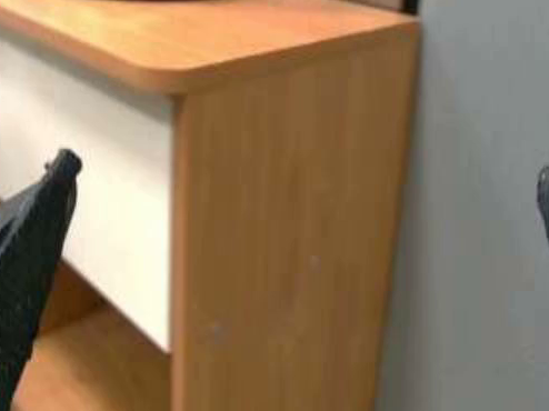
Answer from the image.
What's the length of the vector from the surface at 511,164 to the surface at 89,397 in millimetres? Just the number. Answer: 523
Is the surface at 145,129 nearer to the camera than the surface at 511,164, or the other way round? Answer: surface at 145,129
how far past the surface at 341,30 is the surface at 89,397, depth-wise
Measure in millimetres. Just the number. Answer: 201
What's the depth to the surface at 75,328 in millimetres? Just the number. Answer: 762
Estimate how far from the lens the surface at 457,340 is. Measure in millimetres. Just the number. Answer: 599
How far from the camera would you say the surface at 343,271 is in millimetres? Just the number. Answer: 559
